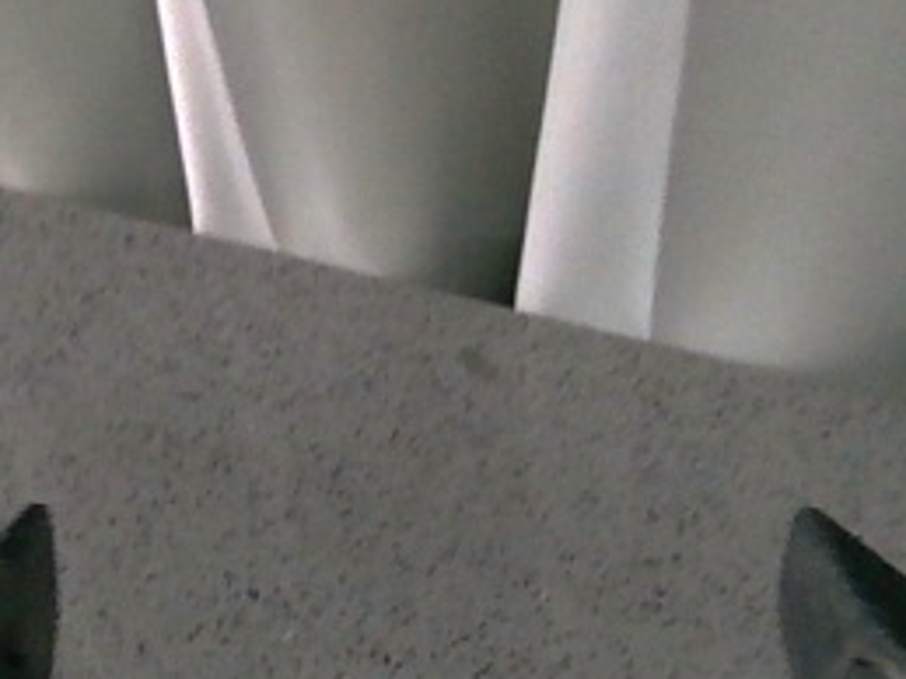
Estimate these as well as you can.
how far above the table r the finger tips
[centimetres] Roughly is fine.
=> The tips are 26 cm up.
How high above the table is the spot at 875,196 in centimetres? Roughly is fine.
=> Its height is 7 cm.
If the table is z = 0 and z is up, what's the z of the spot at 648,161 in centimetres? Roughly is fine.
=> Its height is 8 cm.
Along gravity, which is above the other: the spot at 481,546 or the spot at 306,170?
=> It's the spot at 306,170.
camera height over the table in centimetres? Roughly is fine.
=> It's 35 cm up.
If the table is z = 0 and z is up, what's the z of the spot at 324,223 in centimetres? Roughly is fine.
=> It's 2 cm up.
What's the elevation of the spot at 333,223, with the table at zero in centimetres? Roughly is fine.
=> Its height is 2 cm.
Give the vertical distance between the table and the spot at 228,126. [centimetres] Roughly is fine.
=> It's 6 cm up.
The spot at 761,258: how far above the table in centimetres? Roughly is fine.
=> Its height is 4 cm.
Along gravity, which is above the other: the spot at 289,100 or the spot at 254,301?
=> The spot at 289,100 is higher.
